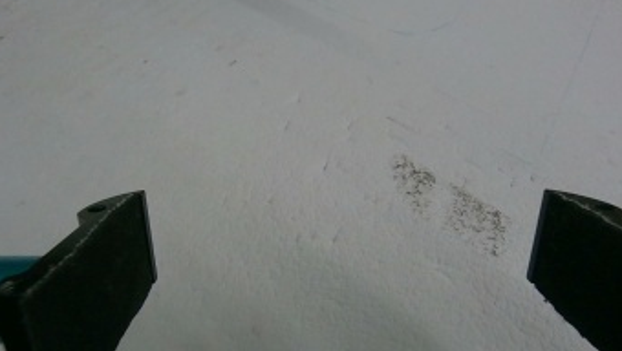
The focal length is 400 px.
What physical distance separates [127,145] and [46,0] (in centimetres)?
13.5

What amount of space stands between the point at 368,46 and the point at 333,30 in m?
0.023

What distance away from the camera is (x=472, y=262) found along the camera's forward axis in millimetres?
143

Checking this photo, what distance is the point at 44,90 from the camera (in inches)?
7.21

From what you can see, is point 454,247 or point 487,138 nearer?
point 454,247

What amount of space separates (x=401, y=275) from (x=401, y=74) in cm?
11.2

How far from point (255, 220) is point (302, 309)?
3.8cm

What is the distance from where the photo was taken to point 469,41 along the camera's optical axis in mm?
229

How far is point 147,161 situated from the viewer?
6.35 inches

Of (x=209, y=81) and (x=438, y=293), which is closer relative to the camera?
(x=438, y=293)

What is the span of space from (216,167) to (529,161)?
5.27 inches

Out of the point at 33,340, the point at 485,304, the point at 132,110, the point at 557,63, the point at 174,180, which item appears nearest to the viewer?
the point at 33,340

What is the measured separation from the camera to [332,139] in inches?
6.90

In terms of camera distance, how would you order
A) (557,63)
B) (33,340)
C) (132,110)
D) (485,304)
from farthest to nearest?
(557,63)
(132,110)
(485,304)
(33,340)

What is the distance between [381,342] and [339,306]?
0.67 inches

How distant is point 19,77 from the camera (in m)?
0.188

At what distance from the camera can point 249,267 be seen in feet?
0.444

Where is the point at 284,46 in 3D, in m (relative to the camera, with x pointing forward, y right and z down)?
(0.215, -0.014, -0.069)

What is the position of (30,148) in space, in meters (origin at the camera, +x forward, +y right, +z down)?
(0.161, -0.117, -0.011)

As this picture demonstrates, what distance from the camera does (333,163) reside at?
16.7cm

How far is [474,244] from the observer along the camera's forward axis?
0.147 metres

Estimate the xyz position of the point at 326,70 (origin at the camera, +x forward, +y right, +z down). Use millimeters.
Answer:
(205, 8, -53)

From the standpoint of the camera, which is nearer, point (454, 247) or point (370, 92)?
point (454, 247)
